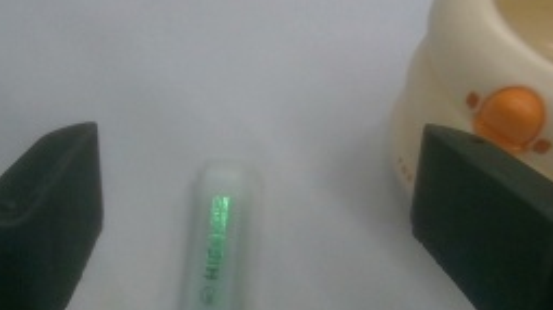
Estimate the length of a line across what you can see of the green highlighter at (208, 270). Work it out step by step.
Real size ≈ 2.1 cm
Edges: (186, 268), (238, 274)
Apparent size = √((238 − 186)² + (274 − 268)²) = 52 px
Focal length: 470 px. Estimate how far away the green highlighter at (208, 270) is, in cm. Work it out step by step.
Depth = focal length × real size / apparent size = 470 × 2.1 / 52 = 19.0 cm
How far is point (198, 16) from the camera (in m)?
0.298
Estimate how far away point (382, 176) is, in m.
0.225
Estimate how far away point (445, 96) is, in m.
0.164
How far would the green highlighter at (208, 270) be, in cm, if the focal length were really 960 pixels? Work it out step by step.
Depth = focal length × real size / apparent size = 960 × 2.1 / 52 = 38.8 cm
